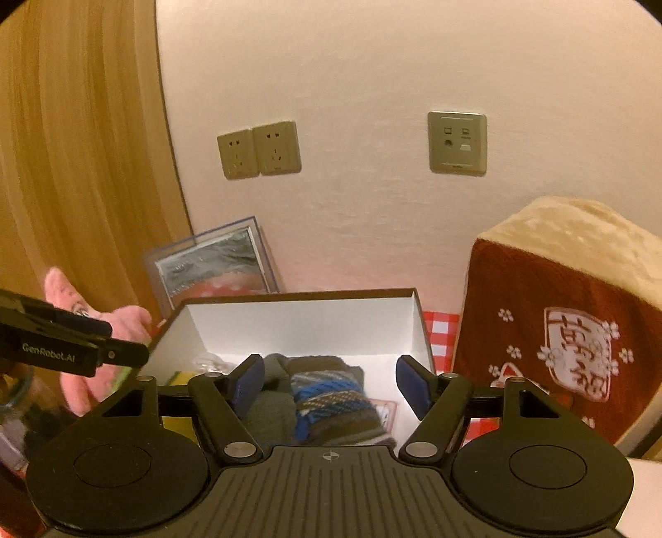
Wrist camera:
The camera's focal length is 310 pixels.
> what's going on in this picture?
a black gripper is in front of an open box with some folded fabric in it, with plush items and a framed picture around it and outlets on the wall behind.
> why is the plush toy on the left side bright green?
it's not green, the plush toy on the left is pink.
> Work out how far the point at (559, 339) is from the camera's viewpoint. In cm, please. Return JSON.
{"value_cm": 21.9}
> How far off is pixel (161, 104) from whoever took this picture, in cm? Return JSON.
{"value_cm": 50.2}
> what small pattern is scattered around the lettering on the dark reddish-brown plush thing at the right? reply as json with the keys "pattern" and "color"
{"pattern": "flowers", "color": "white"}
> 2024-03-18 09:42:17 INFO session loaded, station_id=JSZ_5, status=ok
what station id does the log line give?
JSZ_5
